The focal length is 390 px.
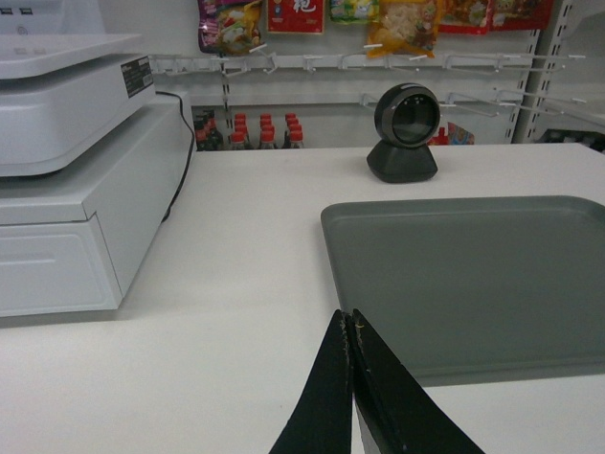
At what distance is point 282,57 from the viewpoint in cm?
108.7

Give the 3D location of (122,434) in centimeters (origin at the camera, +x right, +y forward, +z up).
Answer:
(-11.3, 23.9, -13.0)

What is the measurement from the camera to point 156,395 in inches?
10.40

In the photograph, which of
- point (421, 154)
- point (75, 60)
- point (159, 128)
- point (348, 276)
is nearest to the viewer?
point (75, 60)

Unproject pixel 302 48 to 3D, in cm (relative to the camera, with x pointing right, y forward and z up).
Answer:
(0.1, 108.7, 49.9)

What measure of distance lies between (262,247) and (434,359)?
0.716 ft

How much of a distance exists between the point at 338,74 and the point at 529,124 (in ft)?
2.162

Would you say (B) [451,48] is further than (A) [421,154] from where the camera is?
Yes

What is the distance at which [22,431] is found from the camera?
9.58 inches

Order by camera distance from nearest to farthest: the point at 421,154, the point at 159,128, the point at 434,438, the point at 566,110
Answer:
the point at 434,438
the point at 159,128
the point at 421,154
the point at 566,110

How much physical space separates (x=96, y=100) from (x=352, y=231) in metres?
0.284

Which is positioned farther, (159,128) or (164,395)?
(159,128)

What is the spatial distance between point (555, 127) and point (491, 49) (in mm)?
320

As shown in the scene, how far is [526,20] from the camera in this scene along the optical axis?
41.53 inches

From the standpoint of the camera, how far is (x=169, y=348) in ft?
0.988

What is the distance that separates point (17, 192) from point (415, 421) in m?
0.323

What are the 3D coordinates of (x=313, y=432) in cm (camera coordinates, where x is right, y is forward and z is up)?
(0.2, 6.2, -3.3)

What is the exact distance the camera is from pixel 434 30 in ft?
3.413

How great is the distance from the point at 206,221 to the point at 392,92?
0.315m

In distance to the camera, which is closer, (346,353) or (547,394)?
(346,353)

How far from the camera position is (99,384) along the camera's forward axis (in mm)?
272

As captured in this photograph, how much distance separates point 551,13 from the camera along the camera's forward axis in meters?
1.109

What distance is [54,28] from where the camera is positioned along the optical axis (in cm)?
54.4
